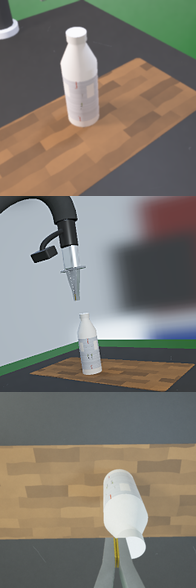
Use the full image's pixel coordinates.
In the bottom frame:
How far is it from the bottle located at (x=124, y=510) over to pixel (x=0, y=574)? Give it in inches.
about 16 in
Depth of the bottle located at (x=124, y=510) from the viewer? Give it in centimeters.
about 22 cm
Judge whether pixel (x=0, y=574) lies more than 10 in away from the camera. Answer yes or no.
yes
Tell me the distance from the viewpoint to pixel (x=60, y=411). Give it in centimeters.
about 31 cm
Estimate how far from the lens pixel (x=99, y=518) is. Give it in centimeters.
about 39 cm
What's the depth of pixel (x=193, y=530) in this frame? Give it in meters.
about 0.40 m
